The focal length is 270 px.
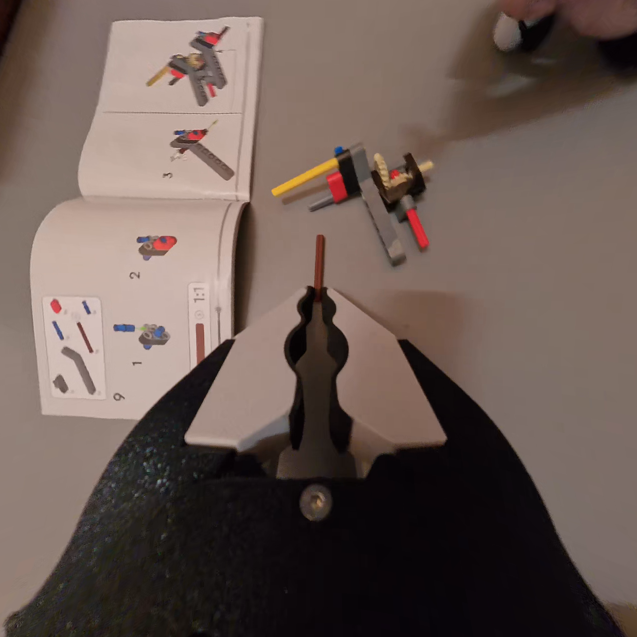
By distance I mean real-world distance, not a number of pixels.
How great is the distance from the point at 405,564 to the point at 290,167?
18.6 cm

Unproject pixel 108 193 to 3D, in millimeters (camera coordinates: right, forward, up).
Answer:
(-129, 164, 77)

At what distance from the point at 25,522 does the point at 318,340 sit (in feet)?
0.57

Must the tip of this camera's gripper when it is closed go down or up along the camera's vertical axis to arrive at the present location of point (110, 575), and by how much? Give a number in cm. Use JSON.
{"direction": "down", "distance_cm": 5.4}

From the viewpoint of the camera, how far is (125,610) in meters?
0.04

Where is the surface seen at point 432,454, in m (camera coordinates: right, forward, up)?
(0.026, 0.062, -0.032)

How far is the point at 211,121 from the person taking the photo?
17.2 cm

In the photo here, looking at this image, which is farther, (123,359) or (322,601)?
(123,359)

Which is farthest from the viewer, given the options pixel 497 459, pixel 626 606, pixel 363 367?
pixel 626 606

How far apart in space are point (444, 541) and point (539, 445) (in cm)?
13.4

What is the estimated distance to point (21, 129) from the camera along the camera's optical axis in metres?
0.17

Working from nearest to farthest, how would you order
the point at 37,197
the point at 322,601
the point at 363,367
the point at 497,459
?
the point at 322,601, the point at 497,459, the point at 363,367, the point at 37,197

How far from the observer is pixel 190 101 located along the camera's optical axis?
0.17 metres

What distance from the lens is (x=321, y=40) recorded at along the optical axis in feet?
0.60

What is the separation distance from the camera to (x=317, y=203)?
6.24 inches

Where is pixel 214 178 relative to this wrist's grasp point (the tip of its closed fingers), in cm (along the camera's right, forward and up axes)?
(-6.3, 1.1, 7.1)

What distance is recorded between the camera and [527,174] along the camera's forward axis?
0.535ft

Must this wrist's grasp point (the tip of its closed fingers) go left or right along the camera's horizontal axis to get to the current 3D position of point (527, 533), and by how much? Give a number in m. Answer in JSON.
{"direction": "right", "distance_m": 0.038}

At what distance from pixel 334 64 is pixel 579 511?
29.4 centimetres

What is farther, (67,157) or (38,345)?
(67,157)

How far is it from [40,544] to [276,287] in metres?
0.18

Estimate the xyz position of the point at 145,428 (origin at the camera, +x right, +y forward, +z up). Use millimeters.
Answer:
(-43, 67, -27)

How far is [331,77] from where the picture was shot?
0.18 m

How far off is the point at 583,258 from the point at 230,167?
0.22m

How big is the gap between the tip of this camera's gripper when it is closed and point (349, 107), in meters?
0.13

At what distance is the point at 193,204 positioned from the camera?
154mm

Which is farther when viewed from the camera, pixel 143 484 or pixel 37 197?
pixel 37 197
